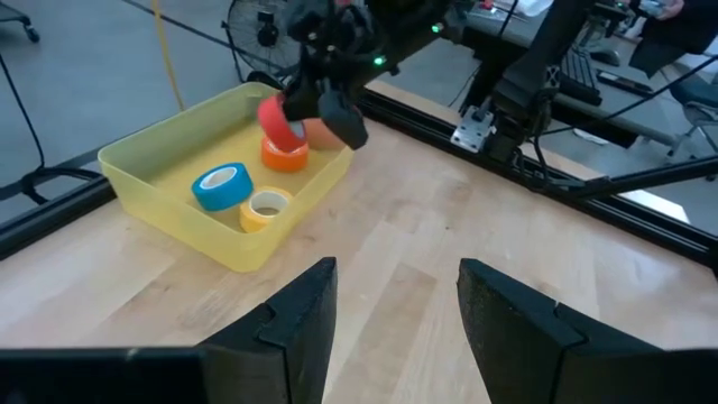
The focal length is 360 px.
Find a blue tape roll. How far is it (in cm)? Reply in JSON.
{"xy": [220, 184], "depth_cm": 38.1}
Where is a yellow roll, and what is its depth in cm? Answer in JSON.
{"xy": [266, 208], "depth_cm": 41.5}
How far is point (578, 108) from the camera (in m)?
0.79
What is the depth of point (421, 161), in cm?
59.2
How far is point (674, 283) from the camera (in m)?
0.50
